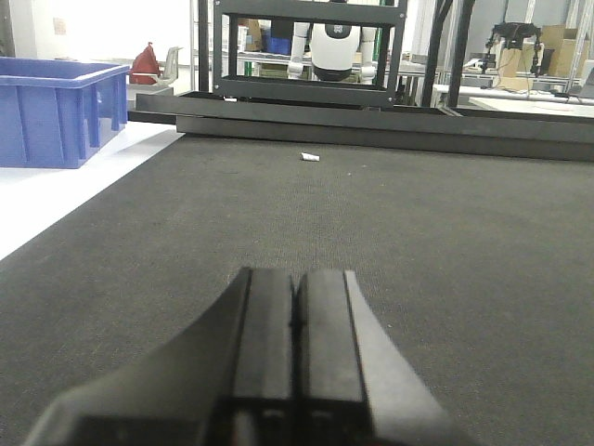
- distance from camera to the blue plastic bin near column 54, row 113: 792 millimeters
